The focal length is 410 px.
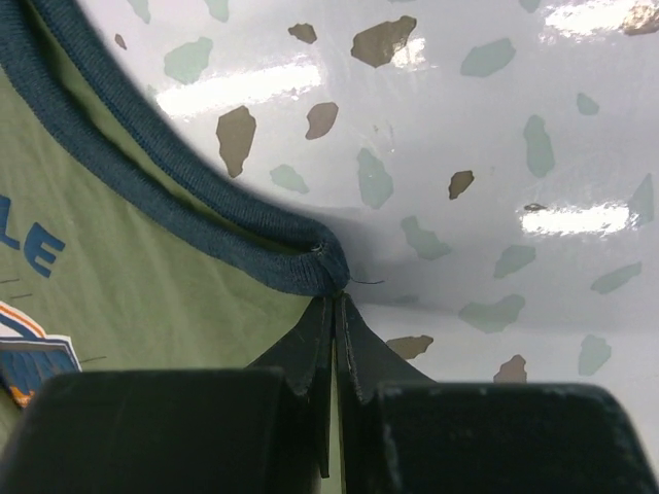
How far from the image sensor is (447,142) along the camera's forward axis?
0.12 m

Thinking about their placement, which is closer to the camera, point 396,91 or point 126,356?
point 396,91

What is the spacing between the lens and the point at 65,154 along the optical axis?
164 mm

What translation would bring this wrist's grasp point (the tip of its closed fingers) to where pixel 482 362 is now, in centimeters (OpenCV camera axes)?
(5.6, 2.3, 0.3)

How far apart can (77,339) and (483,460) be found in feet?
0.77

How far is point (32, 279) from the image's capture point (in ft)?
0.66

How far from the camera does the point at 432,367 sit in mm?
160

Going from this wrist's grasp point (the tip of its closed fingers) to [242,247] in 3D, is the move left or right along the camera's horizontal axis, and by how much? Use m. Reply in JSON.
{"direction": "left", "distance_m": 0.034}

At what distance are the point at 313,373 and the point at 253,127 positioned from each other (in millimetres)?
92

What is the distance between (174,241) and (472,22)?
0.431 ft

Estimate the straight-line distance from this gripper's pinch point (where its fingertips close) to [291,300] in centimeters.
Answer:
2.0

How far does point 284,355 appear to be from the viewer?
87 millimetres

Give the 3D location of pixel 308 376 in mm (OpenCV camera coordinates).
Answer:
(-5, 23, 74)

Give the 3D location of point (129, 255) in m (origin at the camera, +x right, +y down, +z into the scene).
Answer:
(-0.091, 0.001, 0.176)

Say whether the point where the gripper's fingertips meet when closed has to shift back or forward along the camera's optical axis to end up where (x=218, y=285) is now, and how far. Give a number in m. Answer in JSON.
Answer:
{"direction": "forward", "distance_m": 0.020}

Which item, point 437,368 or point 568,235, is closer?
point 568,235

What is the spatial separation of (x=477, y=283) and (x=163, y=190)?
0.401 ft

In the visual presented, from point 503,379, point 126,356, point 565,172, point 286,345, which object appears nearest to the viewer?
point 503,379

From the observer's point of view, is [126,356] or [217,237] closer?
[217,237]

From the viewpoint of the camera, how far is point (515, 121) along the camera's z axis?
0.11 meters

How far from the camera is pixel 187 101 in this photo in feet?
0.46

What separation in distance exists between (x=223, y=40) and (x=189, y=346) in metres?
0.13

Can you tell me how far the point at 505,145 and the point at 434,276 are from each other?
4.9 centimetres

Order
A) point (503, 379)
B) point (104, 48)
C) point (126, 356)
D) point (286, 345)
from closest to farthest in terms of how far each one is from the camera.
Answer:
point (503, 379) < point (286, 345) < point (104, 48) < point (126, 356)

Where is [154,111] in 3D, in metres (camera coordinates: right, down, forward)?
(-0.066, -0.051, 0.144)

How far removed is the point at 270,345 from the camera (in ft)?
0.57

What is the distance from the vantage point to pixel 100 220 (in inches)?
6.83
